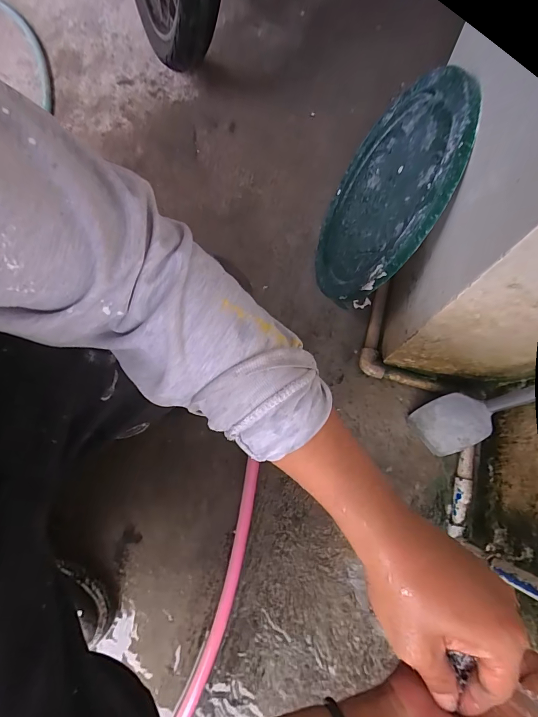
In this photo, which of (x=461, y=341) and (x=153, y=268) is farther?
(x=461, y=341)

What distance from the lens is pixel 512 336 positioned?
0.350 m

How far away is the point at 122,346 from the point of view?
221mm

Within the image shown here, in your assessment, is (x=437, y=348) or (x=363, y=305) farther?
(x=363, y=305)

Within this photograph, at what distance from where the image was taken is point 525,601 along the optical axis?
1.251 ft

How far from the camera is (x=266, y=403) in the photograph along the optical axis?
0.691 ft

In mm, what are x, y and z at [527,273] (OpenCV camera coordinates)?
(190, -62, 251)

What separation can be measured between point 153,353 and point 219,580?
44.4 cm

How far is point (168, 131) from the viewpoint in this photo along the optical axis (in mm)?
703

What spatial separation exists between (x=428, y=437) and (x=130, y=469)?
47.5cm

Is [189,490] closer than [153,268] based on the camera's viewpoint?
No

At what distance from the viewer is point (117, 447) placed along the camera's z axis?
1.866 feet

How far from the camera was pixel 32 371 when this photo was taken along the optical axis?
258 millimetres

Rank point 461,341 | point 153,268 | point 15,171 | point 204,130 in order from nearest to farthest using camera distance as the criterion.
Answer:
point 15,171, point 153,268, point 461,341, point 204,130

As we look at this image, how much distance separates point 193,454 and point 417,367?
0.376 metres

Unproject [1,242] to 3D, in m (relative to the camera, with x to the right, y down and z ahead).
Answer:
(-0.108, -0.047, 0.138)

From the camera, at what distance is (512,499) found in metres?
0.439

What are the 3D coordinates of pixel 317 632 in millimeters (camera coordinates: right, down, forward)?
(69, 390, 489)

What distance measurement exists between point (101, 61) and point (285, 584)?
3.688 ft

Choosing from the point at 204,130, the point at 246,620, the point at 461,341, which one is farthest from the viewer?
the point at 204,130

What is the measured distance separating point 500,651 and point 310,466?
0.145 metres

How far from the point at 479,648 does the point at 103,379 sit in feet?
1.010

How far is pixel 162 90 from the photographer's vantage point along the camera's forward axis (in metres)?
0.718
